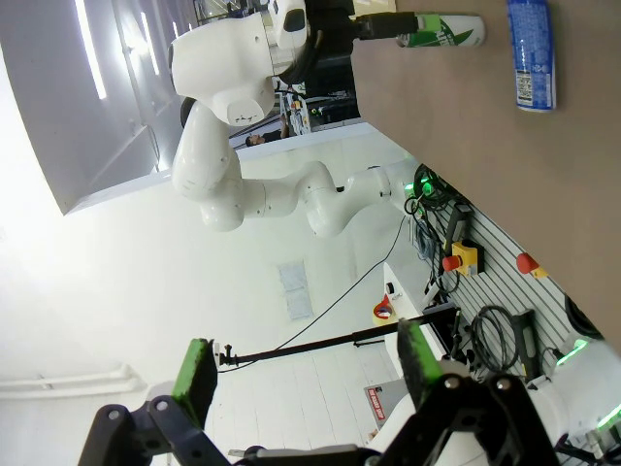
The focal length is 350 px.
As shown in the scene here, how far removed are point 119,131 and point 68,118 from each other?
1.098 meters

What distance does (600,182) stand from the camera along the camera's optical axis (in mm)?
291

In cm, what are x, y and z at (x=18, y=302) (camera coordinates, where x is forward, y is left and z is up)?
(224.4, 254.9, -55.0)

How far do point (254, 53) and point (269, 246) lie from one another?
2.042 metres

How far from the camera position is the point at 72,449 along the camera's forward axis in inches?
95.62

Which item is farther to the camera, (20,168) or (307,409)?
(307,409)

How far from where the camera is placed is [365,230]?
8.061 ft

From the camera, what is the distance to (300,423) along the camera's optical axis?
269.3 centimetres

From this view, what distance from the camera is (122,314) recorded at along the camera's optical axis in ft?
8.140

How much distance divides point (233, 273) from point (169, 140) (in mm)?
3556

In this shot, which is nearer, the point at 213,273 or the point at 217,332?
the point at 213,273

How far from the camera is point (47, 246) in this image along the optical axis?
2.059 metres

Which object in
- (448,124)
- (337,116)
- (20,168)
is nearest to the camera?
(448,124)

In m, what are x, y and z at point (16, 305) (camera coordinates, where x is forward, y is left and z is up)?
(2.252, 2.594, -0.581)

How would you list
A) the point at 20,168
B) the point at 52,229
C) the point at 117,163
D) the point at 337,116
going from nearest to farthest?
the point at 20,168
the point at 52,229
the point at 117,163
the point at 337,116

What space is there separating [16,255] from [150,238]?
124.0 cm

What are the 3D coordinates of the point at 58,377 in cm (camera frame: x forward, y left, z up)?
(281.6, 268.3, -146.6)

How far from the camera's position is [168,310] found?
2.529 metres

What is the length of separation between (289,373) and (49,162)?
2731 millimetres

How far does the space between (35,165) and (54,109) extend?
582mm

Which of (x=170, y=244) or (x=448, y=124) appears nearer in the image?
(x=448, y=124)

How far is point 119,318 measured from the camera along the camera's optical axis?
8.214 ft

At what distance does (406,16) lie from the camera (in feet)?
1.119
